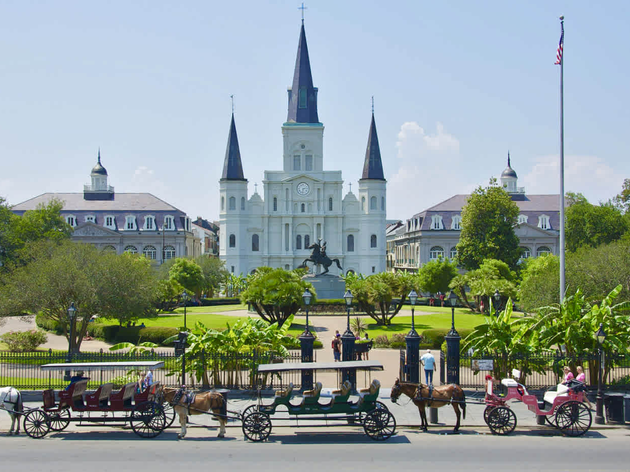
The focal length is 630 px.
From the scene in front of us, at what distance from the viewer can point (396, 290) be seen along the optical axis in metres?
44.7

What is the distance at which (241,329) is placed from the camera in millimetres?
21956

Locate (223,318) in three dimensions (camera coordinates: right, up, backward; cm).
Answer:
(-688, -621, -4735)

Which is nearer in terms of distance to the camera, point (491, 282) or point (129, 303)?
point (129, 303)

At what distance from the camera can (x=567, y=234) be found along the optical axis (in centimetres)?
6789

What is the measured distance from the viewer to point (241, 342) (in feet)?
69.5

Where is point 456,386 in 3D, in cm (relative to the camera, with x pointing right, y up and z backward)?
(363, -388, -1627)

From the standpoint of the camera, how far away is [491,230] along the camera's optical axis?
204ft

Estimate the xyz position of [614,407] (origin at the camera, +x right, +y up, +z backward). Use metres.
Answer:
(8.03, -4.61, -17.09)

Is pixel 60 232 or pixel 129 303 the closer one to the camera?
pixel 129 303

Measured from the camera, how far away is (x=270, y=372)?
17.0 m

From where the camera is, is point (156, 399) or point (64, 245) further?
point (64, 245)

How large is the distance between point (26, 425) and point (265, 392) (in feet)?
23.4

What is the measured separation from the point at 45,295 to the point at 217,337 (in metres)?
14.3

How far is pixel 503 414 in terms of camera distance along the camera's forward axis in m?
15.9

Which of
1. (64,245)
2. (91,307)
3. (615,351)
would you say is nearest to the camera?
(615,351)

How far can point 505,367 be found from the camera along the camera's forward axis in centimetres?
2067

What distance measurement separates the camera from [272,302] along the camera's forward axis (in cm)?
3668

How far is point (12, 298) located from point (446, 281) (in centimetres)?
3858

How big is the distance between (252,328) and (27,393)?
24.5 feet

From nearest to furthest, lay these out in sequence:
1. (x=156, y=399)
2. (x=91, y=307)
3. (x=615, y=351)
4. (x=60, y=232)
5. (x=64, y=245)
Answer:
(x=156, y=399)
(x=615, y=351)
(x=91, y=307)
(x=64, y=245)
(x=60, y=232)

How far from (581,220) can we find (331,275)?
28.5m

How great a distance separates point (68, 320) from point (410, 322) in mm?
24003
